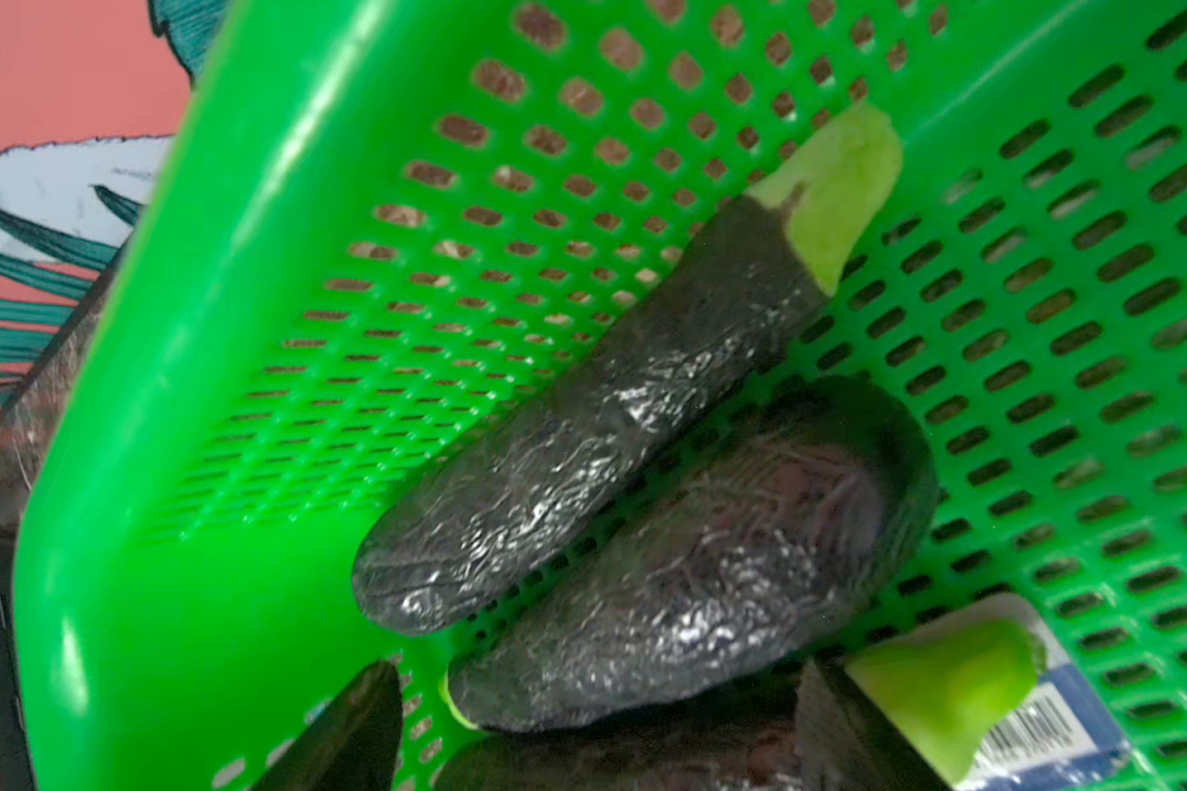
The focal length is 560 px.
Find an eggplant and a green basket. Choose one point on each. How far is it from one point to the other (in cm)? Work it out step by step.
Eggplant: at (510, 498), depth ≈ 12.8 cm
Green basket: at (521, 58), depth ≈ 6.7 cm
Difference in the image plane ≈ 6.4 cm
Depth difference = 12.8 - 6.7 = 6.1 cm
Straight-line distance = √(difference in the image plane² + depth difference²) = √(6.4² + 6.1²) = 8.8 cm
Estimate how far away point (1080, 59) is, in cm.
9.8
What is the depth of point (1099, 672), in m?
0.104
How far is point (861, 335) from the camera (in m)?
0.120
